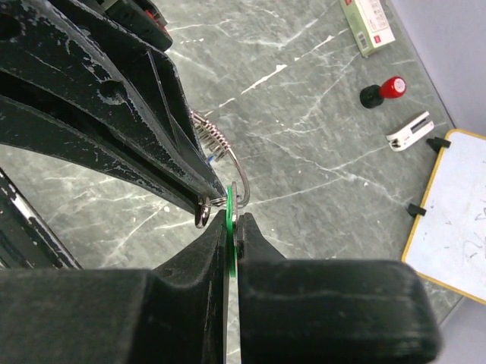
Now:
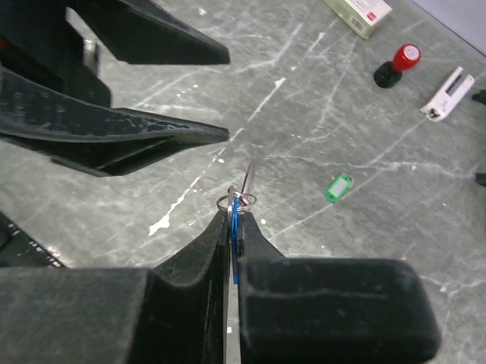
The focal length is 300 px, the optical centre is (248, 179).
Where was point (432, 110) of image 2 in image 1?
[395, 140]
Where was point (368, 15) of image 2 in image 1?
[375, 37]
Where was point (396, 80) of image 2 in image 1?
[377, 103]
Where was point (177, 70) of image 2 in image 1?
[187, 16]
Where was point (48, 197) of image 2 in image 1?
hidden
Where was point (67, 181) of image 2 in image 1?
hidden
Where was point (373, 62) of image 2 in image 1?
[364, 81]
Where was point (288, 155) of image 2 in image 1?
[268, 138]
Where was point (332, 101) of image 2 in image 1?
[320, 102]
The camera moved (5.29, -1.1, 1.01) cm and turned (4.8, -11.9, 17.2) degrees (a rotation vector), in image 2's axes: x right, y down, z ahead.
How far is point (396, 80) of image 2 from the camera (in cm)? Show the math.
In image 1: (377, 103)
Lens distortion: small
Without the rotation = (377, 103) rotated by (-4.8, 11.9, -17.2) degrees = (425, 75)
Disparity in x = 425 - 396 = 29 px
Pixels from centre = 425 - 248 = 177 px
Depth = (focal length × move right - pixels from centre × move ahead) / disparity = (300 × 5.29 - 177 × 1.01) / 29 = (1587 - 178.77) / 29 = 1408.23 / 29 = 48.6 cm
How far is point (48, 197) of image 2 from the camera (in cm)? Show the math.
In image 1: hidden, so can't triangulate
Depth ≈ 42.3 cm
